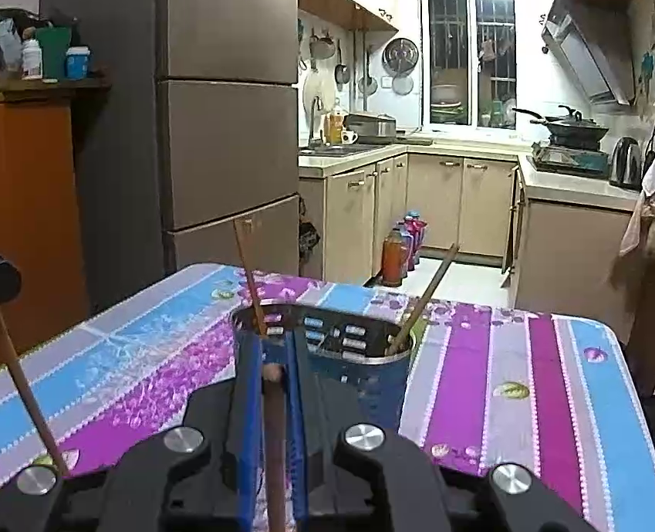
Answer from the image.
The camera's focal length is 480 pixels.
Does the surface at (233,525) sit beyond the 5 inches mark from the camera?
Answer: no
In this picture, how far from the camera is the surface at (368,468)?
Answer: The z-distance from the camera to the surface at (368,468) is 3 inches.
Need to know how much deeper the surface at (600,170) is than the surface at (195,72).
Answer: The surface at (600,170) is farther from the camera than the surface at (195,72) by 36 inches.
